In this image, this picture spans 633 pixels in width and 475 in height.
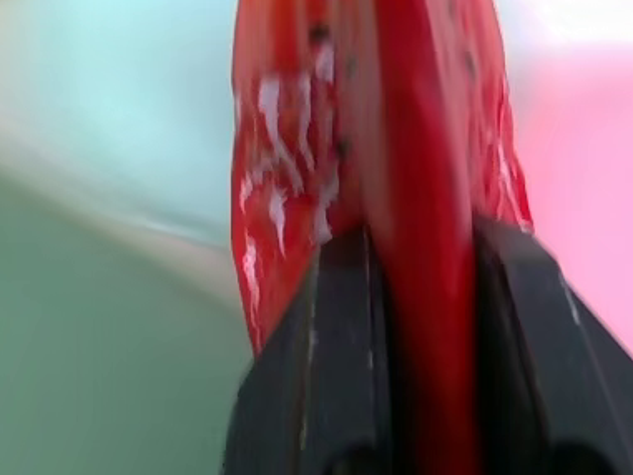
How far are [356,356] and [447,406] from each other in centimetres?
1.3

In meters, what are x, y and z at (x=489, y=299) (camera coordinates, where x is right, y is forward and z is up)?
(0.018, 0.067, -0.006)

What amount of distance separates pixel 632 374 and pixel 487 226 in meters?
0.021

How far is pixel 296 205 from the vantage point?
0.109m

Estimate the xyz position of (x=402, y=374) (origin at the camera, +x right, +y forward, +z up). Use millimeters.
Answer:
(9, 70, -14)

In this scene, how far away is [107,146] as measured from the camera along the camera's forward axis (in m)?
0.226

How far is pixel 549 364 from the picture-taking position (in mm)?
61

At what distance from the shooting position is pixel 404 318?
2.76 inches

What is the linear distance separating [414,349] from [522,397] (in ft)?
0.042

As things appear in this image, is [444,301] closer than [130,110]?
Yes

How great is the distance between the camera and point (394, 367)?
0.234 ft

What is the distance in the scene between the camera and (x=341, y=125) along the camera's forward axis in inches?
3.37

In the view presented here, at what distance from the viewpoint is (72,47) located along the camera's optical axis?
0.239m

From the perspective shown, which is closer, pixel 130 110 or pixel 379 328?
pixel 379 328

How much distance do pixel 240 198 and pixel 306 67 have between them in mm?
39

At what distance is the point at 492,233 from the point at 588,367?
18mm

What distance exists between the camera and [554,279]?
67 millimetres

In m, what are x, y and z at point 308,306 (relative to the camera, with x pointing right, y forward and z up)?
(-0.001, 0.068, -0.007)

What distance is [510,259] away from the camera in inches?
2.68
